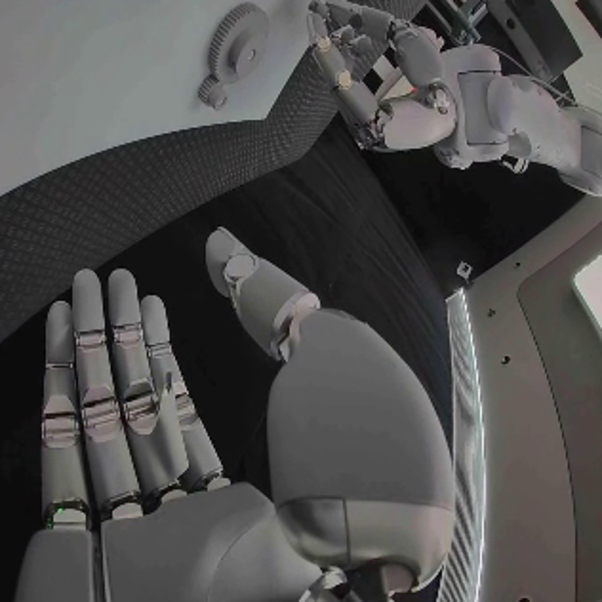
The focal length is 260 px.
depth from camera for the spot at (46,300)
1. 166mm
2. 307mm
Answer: 1
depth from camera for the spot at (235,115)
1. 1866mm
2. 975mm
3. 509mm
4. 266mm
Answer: 4
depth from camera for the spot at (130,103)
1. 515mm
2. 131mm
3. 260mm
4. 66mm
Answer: 2
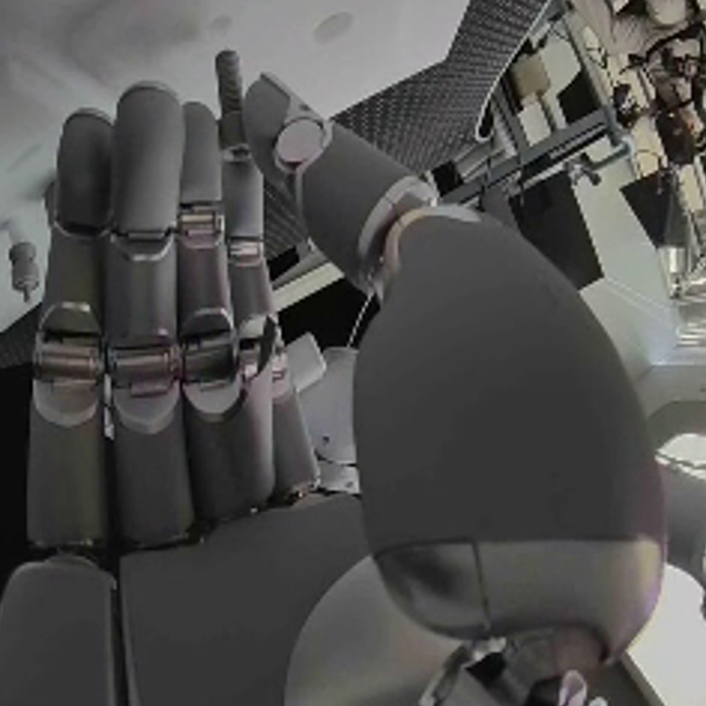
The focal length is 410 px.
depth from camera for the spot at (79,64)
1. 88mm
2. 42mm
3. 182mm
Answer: 1
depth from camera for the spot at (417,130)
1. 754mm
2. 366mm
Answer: 2
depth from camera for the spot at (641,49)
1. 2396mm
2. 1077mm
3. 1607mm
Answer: 3
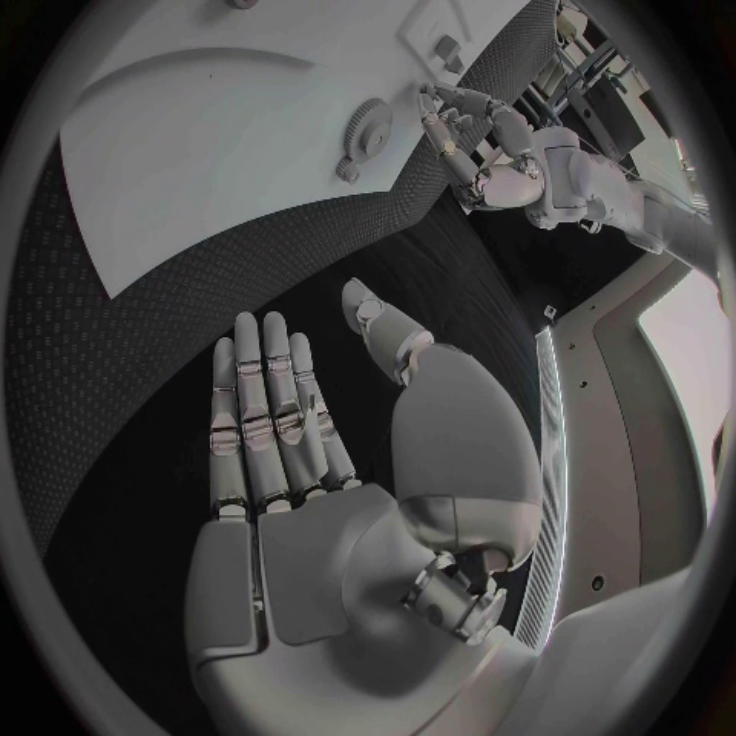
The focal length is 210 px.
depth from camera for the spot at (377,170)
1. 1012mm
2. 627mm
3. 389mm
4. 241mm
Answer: 4
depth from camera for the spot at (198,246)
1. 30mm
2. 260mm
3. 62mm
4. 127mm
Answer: 4
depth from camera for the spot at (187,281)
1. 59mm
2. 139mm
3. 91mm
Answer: 2
